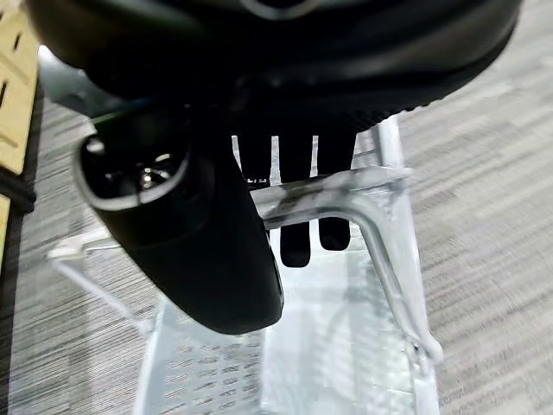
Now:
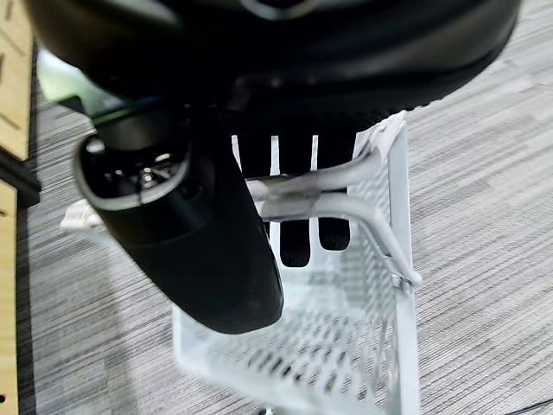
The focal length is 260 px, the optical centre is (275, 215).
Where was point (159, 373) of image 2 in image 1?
[113, 371]
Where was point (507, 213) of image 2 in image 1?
[461, 225]
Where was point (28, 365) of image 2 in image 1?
[5, 357]
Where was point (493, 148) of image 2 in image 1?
[455, 158]
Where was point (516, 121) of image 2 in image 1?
[483, 129]
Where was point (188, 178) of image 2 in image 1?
on the gripper
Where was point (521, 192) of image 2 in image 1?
[479, 203]
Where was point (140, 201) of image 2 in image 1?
on the gripper
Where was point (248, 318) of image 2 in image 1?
on the gripper
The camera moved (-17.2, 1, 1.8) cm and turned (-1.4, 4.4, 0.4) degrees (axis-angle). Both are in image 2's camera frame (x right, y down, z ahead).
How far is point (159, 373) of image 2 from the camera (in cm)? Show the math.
In image 1: (113, 371)
Lens distortion: small
Corrected for the turn = (113, 371) rotated by (1.4, -4.4, -0.4) degrees = (88, 372)
Shift in x = 88 - 159 = -71 px
Pixels from centre = 88 - 275 = -187 px
Depth = (focal length × move right - pixels from centre × move ahead) / shift = (260 × (-17.2) - (-187) × 1.8) / (-71) = (-4472 - (-336.6)) / (-71) = -4135.4 / (-71) = 58.2 cm
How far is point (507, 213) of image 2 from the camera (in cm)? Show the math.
In image 1: (461, 225)
Lens distortion: small
Corrected for the turn = (461, 225) rotated by (1.4, -4.4, -0.4) degrees = (432, 217)
Shift in x = 432 - 507 = -75 px
Pixels from centre = 432 - 275 = 157 px
Depth = (focal length × move right - pixels from centre × move ahead) / shift = (260 × (-17.2) - 157 × 1.8) / (-75) = (-4472 - 282.6) / (-75) = -4754.6 / (-75) = 63.4 cm
